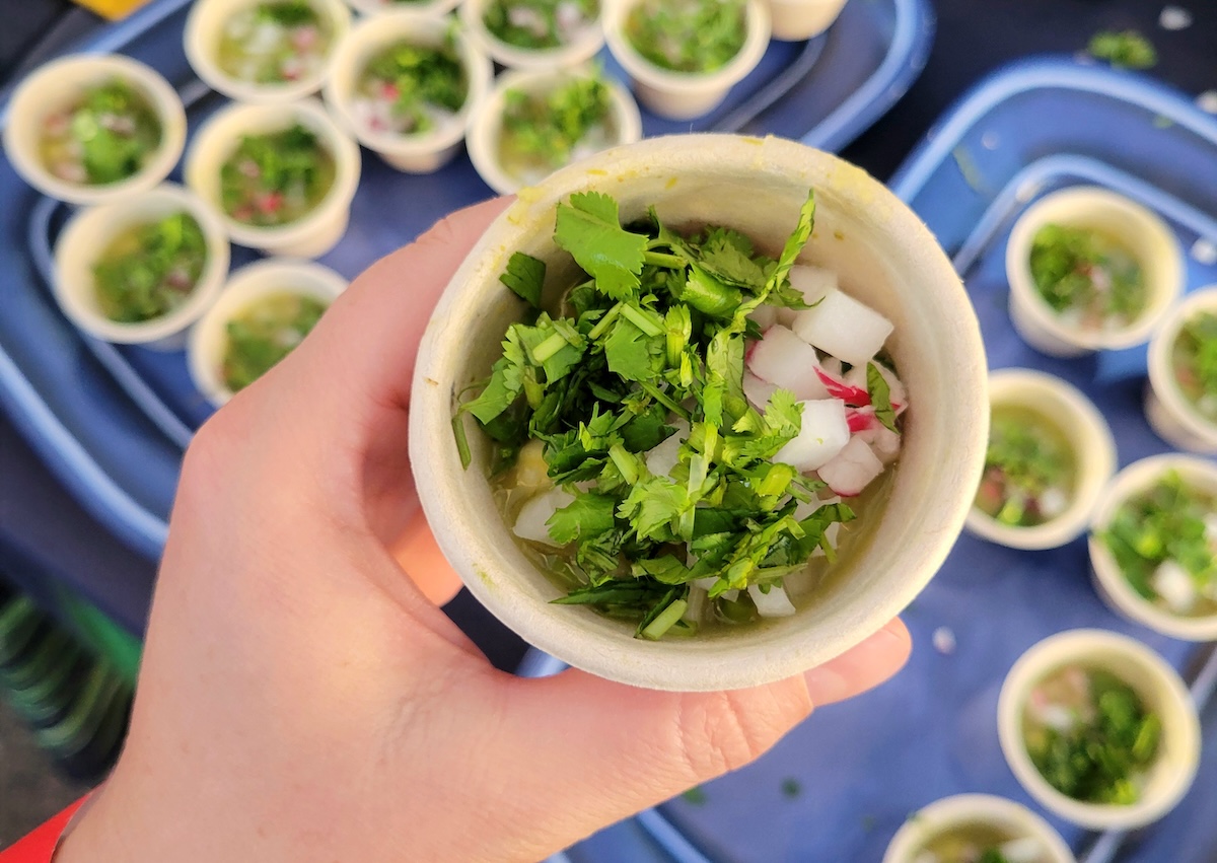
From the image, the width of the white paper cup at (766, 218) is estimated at 74 mm.
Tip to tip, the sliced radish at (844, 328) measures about 13 mm.
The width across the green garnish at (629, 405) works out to 56 mm.
